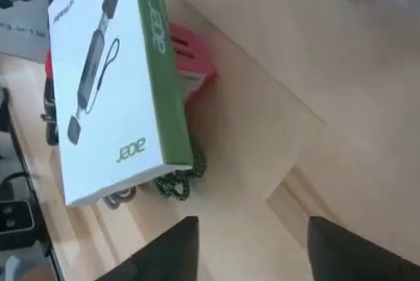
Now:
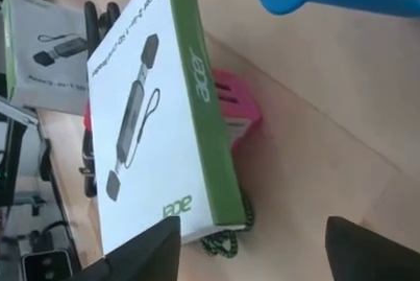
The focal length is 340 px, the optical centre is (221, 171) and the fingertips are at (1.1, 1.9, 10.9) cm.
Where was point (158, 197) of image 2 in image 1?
[116, 140]
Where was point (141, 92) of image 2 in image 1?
[101, 42]
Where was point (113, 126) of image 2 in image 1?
[74, 74]
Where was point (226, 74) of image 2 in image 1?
[185, 30]
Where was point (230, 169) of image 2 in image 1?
[181, 116]
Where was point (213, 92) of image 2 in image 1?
[169, 45]
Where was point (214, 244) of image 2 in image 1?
[167, 187]
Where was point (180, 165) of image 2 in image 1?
[136, 111]
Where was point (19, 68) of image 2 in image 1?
out of view
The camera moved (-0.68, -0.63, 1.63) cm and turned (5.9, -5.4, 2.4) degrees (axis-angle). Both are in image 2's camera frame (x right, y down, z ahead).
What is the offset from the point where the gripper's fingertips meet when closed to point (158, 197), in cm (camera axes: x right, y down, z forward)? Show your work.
In image 1: (116, 140)
Lens distortion: small
Corrected for the turn = (116, 140) rotated by (-5.9, 5.4, -2.4) degrees = (150, 179)
Disparity in y = 179 - 197 = -18 px
Pixels from centre = 179 - 171 = 8 px
Depth = (focal length * move down - pixels from centre * move ahead) / disparity = (340 * (-0.63) - 8 * 1.63) / (-18) = (-214.2 - 13.04) / (-18) = -227.24 / (-18) = 12.6 cm
Right of the camera = (x - centre x) * depth / focal length = (158 - 221) * 12.6 / 340 = -2.3 cm
Down from the camera = (y - centre y) * depth / focal length = (197 - 171) * 12.6 / 340 = 1.0 cm
Offset = (right, down, depth) - fingertips = (-2.3, 1.0, 12.6) - (1.1, 1.9, 10.9) = (-3.4, -0.9, 1.7) cm
Is that point where the fingertips would close? no
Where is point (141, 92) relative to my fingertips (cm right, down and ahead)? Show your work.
In image 1: (101, 42)
Lens distortion: small
Corrected for the turn = (101, 42) rotated by (-5.9, 5.4, -2.4) degrees = (135, 88)
Disparity in x = 135 - 141 = -6 px, too small to triangulate
Estimated depth ≈ 14.7 cm
Right of the camera = (x - centre x) * depth / focal length = (141 - 221) * 14.7 / 340 = -3.5 cm
Down from the camera = (y - centre y) * depth / focal length = (92 - 171) * 14.7 / 340 = -3.4 cm
Offset = (right, down, depth) - fingertips = (-3.5, -3.4, 14.7) - (1.1, 1.9, 10.9) = (-4.6, -5.3, 3.8) cm
Is that point where the fingertips would close? no
